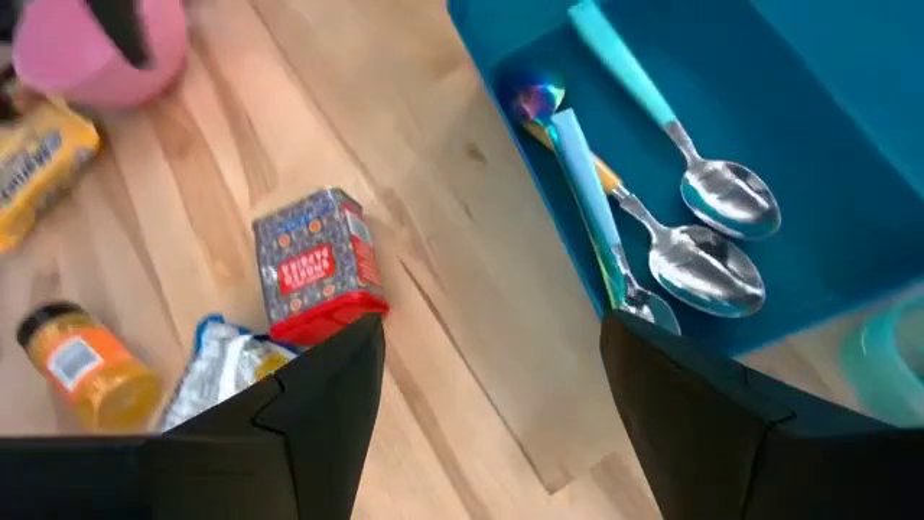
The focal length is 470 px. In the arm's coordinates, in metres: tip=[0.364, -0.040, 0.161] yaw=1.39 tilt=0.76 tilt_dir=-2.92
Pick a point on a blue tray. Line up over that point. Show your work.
Blue tray: at (809, 87)
Where the gripper would land: (585, 384)
Error right in the image ≈ 0.138 m
Error up in the image ≈ 0.161 m
Image right, in the arm's axes = (cos(yaw), sin(yaw)) = (cos(1.39), sin(1.39)) = (0.180, 0.984)
Image up, in the arm's axes = (-sin(yaw), cos(yaw)) = (-0.984, 0.180)
Move = error right × image right + error up × image up = 0.138 × (0.180, 0.984) + 0.161 × (-0.984, 0.180) = (-0.134, 0.165) m
Target = tip + move = (0.364, -0.040) + (-0.134, 0.165) = (0.230, 0.125) m
Length of the move = √((-0.134)² + 0.165²) = 0.213 m
Lined up before the move (within 0.02 m)? 0.213 ≥ 0.02, so no
